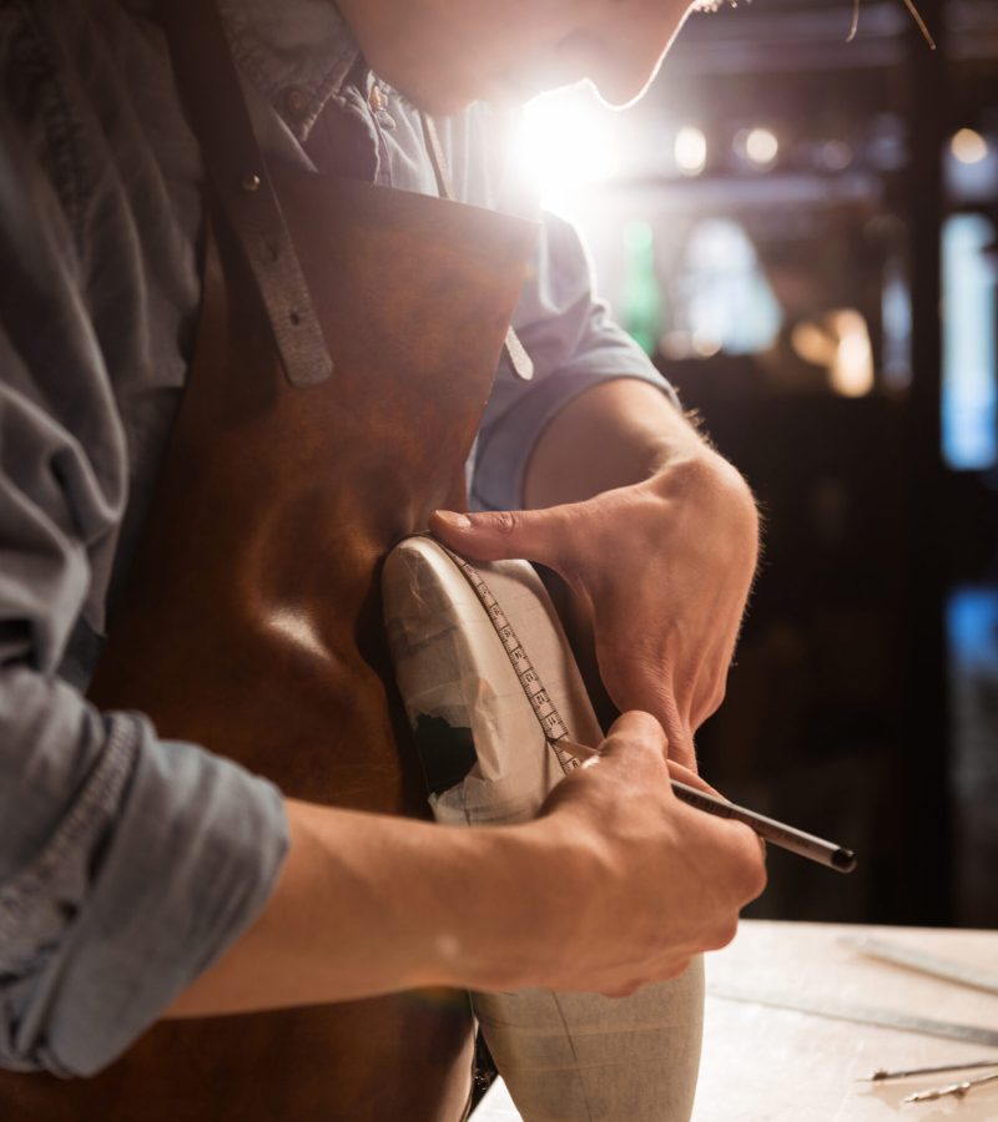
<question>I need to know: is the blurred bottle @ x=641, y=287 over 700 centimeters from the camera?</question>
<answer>No.</answer>
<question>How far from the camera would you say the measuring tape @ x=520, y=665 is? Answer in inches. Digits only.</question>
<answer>38.1</answer>
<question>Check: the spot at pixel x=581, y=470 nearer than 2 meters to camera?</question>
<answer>Yes.</answer>
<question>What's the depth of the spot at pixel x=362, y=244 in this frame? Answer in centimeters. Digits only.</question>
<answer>92.0</answer>
